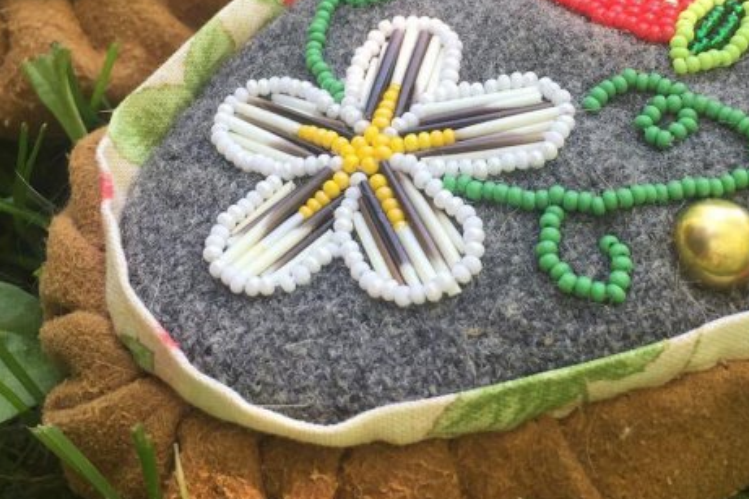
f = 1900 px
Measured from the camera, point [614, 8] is 23.7 cm away.
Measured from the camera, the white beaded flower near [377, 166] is 22.8 cm away.
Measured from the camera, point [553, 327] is 21.4 cm away.
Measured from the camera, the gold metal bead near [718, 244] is 21.3 cm away.
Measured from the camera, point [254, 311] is 21.8 cm away.
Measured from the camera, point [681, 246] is 21.6 cm away.
